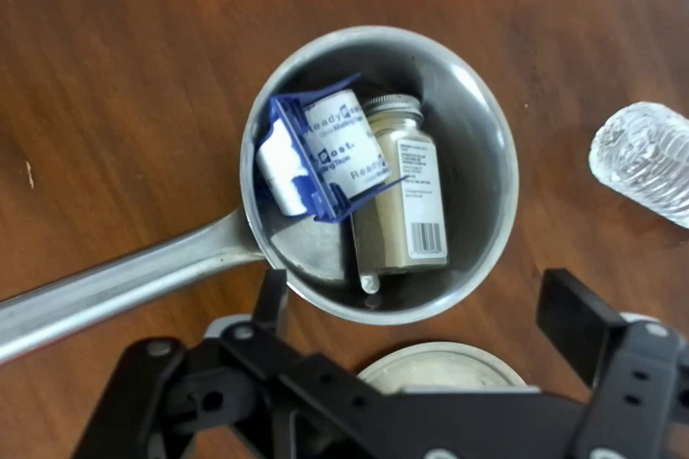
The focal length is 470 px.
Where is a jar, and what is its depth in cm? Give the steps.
Pixel: (410, 192)
Edge pixels: (383, 96), (404, 272)
Size in pixels = sqrt((404 - 383)^2 + (272 - 96)^2) = 177 px
Real size ≈ 10.4 cm
Depth = focal length * real size / size in pixels = 470 * 10.4 / 177 = 27.6 cm
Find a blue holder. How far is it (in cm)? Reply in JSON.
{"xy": [319, 194], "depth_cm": 22.3}
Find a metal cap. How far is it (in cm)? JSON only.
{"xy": [393, 105], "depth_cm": 27.7}
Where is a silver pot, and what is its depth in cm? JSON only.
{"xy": [480, 166], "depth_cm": 27.5}
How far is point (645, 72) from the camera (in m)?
0.40
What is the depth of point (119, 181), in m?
0.28
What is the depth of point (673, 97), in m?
0.41
